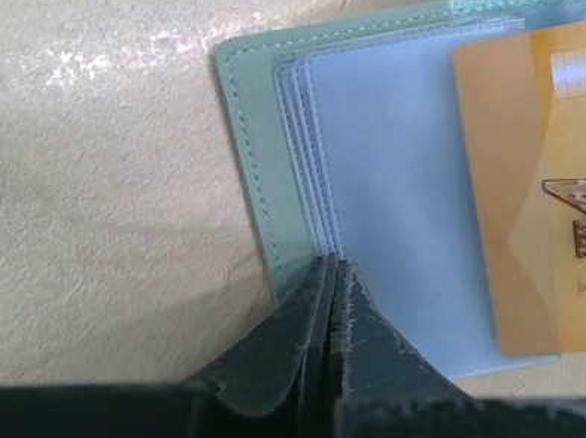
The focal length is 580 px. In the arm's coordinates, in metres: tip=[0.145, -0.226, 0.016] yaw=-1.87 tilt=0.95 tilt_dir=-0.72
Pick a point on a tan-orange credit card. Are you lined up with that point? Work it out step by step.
Tan-orange credit card: pixel (571, 105)
Where the gripper would land if lowered vertically: (324, 270)
Offset right in the picture ≈ 0.041 m
Offset up in the picture ≈ 0.042 m
Picture right, in the arm's axes = (cos(yaw), sin(yaw)) = (cos(-1.87), sin(-1.87)) = (-0.295, -0.956)
Picture up, in the arm's axes = (-sin(yaw), cos(yaw)) = (0.956, -0.295)
Move = offset right · picture right + offset up · picture up = 0.041 · (-0.295, -0.956) + 0.042 · (0.956, -0.295) = (0.028, -0.052) m
Target = tip + move = (0.145, -0.226) + (0.028, -0.052) = (0.173, -0.278) m
Length of the move = √(0.028² + (-0.052)²) = 0.059 m
Lined up (within 0.02 m)? 0.059 ≥ 0.02, so no
